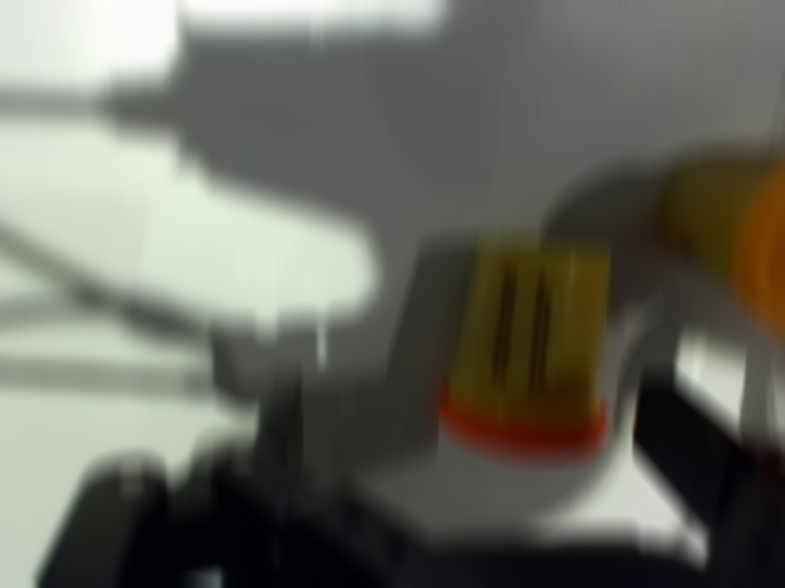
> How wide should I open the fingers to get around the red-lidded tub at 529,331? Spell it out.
Four centimetres
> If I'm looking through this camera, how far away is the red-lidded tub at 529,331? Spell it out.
Seventeen centimetres
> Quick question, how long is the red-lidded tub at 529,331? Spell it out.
Six centimetres
